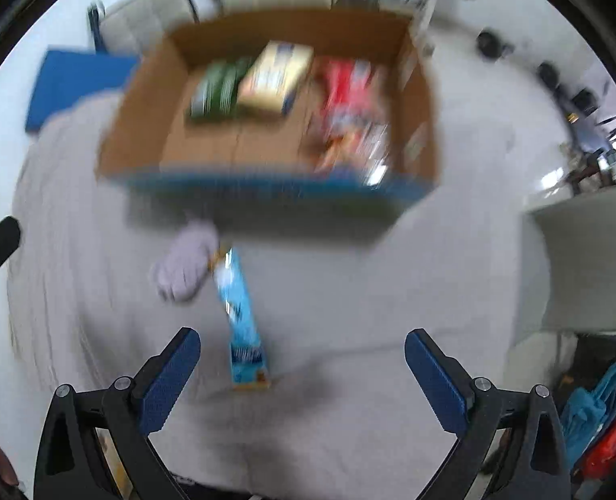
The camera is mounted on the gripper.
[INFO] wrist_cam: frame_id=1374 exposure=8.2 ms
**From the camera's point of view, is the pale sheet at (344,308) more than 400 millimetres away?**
no

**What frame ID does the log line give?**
The log line gives frame ID 1374.

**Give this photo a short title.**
Gripper above packets and an open box

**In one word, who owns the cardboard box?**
Unknown

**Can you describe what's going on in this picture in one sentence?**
A gripper with two blue-padded fingers is held above a surface covered in pale cloth, where a narrow light blue packet and a small pale purple item lie in front of an open cardboard box with several packs inside.

